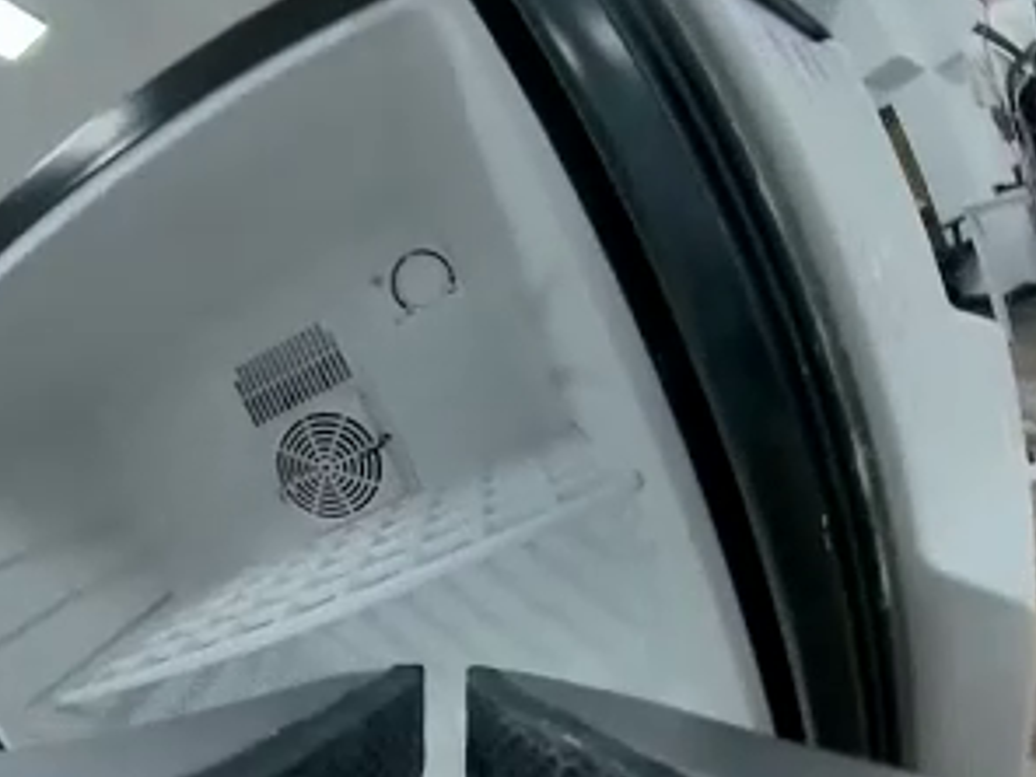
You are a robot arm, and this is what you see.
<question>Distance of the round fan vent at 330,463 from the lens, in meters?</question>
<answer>Around 0.380 m.</answer>
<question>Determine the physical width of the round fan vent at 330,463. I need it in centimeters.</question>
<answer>Around 8.1 cm.</answer>
